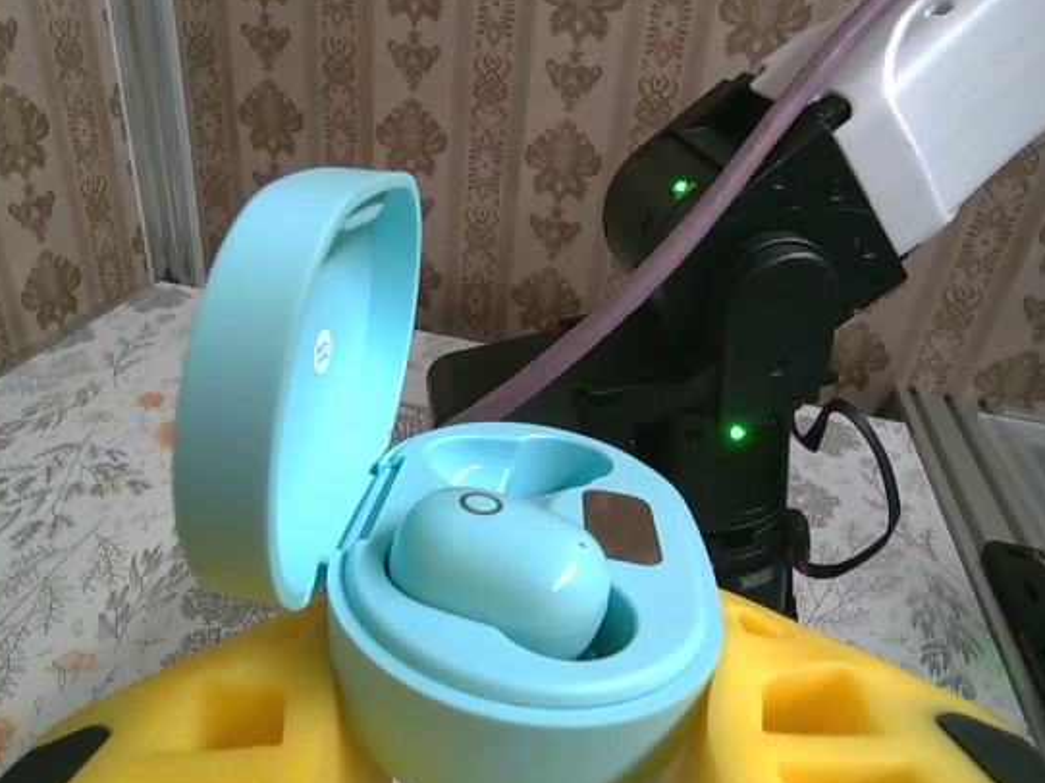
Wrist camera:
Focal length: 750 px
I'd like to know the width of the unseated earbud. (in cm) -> 1.2 centimetres.
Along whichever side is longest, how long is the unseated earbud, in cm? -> 2.0 centimetres.
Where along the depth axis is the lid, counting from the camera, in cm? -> 5.9 centimetres.
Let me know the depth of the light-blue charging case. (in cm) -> 7.7 centimetres.
